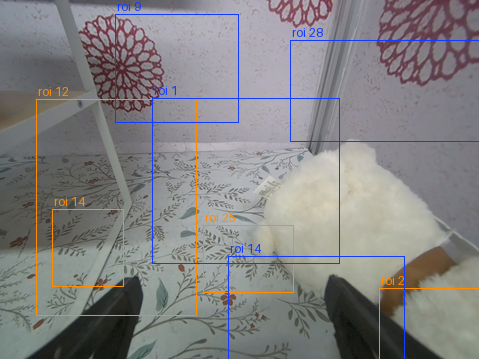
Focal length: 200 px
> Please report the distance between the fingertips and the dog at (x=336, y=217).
Distance is 0.129 m.
